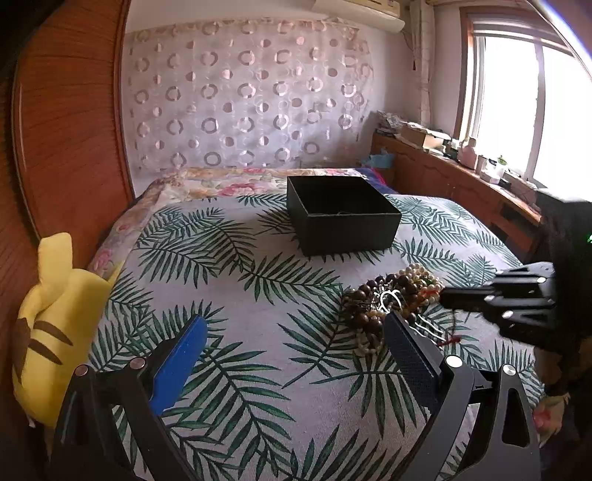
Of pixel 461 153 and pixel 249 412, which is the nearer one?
pixel 249 412

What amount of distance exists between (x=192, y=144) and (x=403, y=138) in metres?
1.905

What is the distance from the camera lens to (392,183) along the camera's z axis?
74.84 inches

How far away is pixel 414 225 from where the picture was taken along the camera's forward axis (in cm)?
36.1

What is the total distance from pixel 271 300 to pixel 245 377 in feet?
0.274

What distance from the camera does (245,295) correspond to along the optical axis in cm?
22.5

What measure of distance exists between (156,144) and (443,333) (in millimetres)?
2309

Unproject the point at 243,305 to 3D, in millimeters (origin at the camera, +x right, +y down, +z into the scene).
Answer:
(-51, 52, 215)

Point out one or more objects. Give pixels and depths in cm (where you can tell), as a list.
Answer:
- open black box [342, 213]
- wooden sideboard [455, 178]: 122.9 cm
- leaf-print bedspread [241, 296]: 22.3 cm
- yellow plush toy [56, 326]
- wooden headboard [70, 130]

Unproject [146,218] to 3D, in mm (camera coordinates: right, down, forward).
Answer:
(-606, -135, 776)

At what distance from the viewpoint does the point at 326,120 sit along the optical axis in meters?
1.899

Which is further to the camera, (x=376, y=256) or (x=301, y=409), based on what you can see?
(x=376, y=256)

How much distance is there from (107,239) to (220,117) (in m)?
1.538

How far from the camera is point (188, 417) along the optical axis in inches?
4.79

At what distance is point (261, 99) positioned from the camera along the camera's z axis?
1.671m

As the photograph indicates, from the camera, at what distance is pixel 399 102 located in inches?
73.71

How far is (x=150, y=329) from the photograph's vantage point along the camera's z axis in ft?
0.584

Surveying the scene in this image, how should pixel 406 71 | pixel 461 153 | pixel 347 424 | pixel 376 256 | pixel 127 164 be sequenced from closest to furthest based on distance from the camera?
pixel 347 424, pixel 376 256, pixel 127 164, pixel 461 153, pixel 406 71
